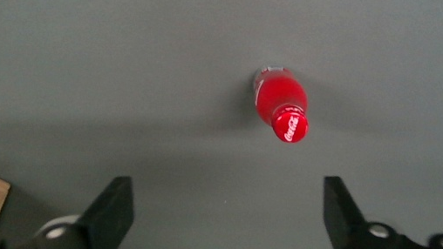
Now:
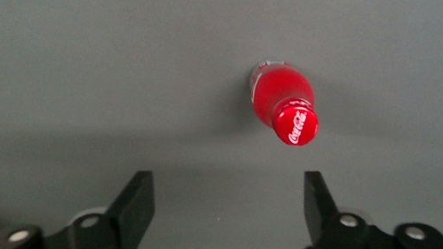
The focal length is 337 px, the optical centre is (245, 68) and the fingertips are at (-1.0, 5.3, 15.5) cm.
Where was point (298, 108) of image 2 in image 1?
[292, 113]
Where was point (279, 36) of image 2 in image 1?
[279, 44]
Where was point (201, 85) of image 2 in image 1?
[210, 86]
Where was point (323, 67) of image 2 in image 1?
[317, 71]
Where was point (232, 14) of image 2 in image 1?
[237, 24]
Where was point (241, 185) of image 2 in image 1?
[245, 173]
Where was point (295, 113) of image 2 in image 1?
[289, 117]
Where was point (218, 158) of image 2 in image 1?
[224, 150]
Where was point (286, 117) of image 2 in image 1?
[282, 121]
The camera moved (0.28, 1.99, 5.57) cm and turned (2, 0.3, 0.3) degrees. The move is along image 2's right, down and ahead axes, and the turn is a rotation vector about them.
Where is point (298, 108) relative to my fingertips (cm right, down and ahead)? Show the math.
Same point in image 1: (292, 113)
Lens distortion: small
Corrected for the turn = (292, 113) rotated by (-2, -0.3, -0.3) degrees = (291, 125)
Disparity in y = 125 - 108 = 17 px
Pixels from centre = 125 - 68 = 57 px
Depth = (focal length · move down - pixels from centre · move ahead) / disparity = (337 · 1.99 - 57 · 5.57) / 17 = (670.63 - 317.49) / 17 = 353.14 / 17 = 20.8 cm
Right of the camera = (x - centre x) · depth / focal length = (298 - 245) · 20.8 / 337 = 3.3 cm
Down from the camera = (y - centre y) · depth / focal length = (108 - 68) · 20.8 / 337 = 2.5 cm
From the fingertips = (right, down, depth) - fingertips = (3.3, 2.5, 20.8) - (-1.0, 5.3, 15.5) = (4.3, -2.8, 5.3) cm
If I closed now, would that point be between the fingertips? no
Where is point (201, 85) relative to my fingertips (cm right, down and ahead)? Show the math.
Same point in image 1: (210, 86)
Lens distortion: small
Corrected for the turn = (210, 86) rotated by (-2, -0.3, -0.3) degrees = (208, 98)
Disparity in y = 98 - 85 = 13 px
Pixels from centre = 98 - 68 = 30 px
Depth = (focal length · move down - pixels from centre · move ahead) / disparity = (337 · 1.99 - 30 · 5.57) / 13 = (670.63 - 167.1) / 13 = 503.53 / 13 = 38.7 cm
Right of the camera = (x - centre x) · depth / focal length = (201 - 245) · 38.7 / 337 = -5.1 cm
Down from the camera = (y - centre y) · depth / focal length = (85 - 68) · 38.7 / 337 = 2.0 cm
From the fingertips = (right, down, depth) - fingertips = (-5.1, 2.0, 38.7) - (-1.0, 5.3, 15.5) = (-4.1, -3.3, 23.2) cm
If I closed now, would that point be between the fingertips? no
